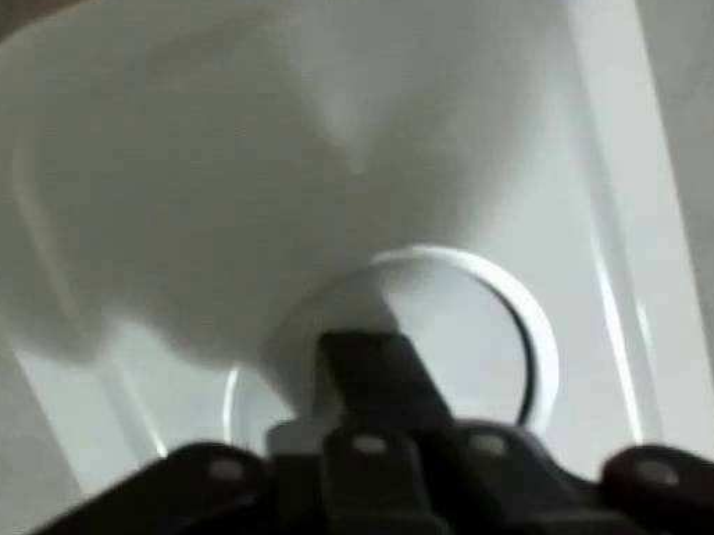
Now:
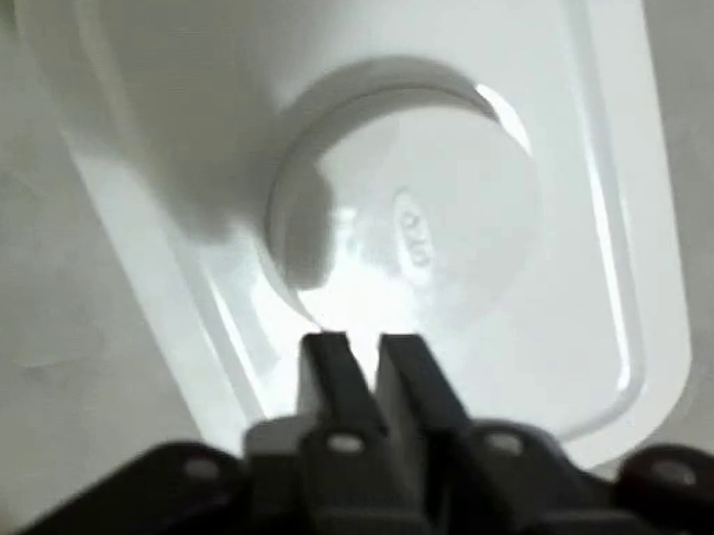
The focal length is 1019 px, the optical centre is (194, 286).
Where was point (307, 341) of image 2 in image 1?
moved
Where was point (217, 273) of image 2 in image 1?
hidden
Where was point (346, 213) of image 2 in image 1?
moved
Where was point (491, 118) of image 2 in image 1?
moved
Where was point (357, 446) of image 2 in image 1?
on the gripper
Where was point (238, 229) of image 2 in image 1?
moved
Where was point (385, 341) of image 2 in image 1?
moved
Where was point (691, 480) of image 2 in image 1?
on the gripper
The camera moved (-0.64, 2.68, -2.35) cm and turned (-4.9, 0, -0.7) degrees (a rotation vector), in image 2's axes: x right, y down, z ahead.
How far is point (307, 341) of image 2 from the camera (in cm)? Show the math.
In image 1: it moved, so can't triangulate
Depth by eye ~ 16.4 cm
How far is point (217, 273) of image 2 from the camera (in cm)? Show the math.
In image 1: hidden, so can't triangulate
Depth by eye ~ 20.4 cm
